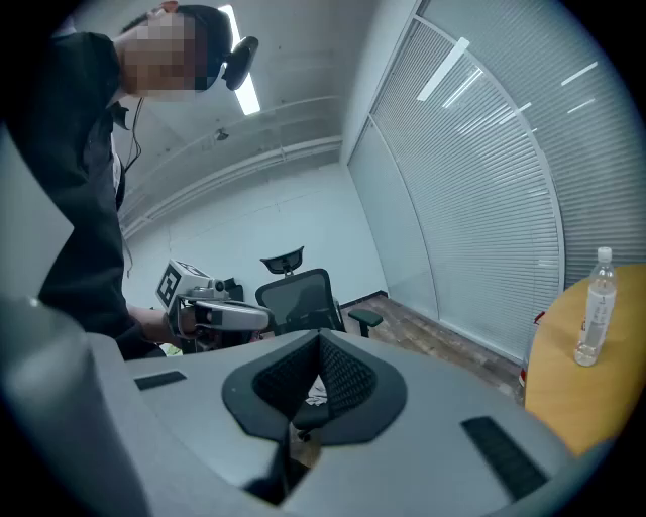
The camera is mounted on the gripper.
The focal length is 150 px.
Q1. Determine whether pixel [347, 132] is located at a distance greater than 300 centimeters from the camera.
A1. No.

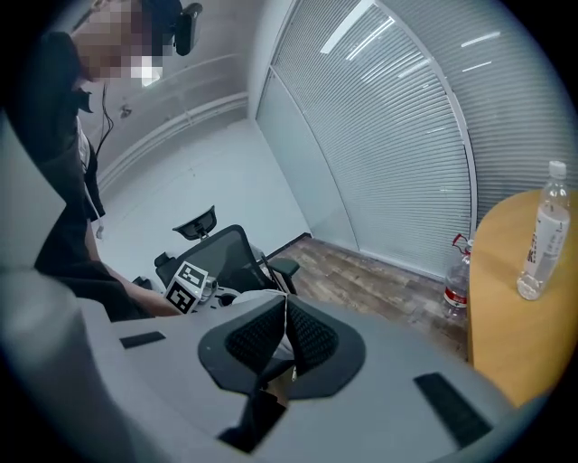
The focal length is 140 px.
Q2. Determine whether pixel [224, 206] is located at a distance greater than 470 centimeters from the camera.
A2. No.

